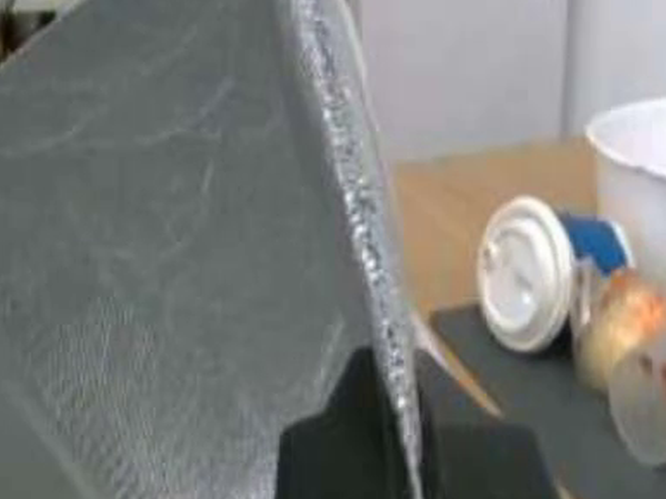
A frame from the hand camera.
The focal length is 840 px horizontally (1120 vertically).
- How far from the camera would you say the spot at pixel 466,0 is (cm)?
- 140.5 cm
- What's the distance from my viewpoint to the spot at pixel 114,451 (cm)?
- 21.5 cm
- Which is more close to camera, the spot at pixel 195,373 or the spot at pixel 440,21?
- The spot at pixel 195,373
- Looking at this photo, would you say the spot at pixel 504,42 is nearer to the camera than the spot at pixel 603,444? Write 1 for yes and 0 for no.
- 0
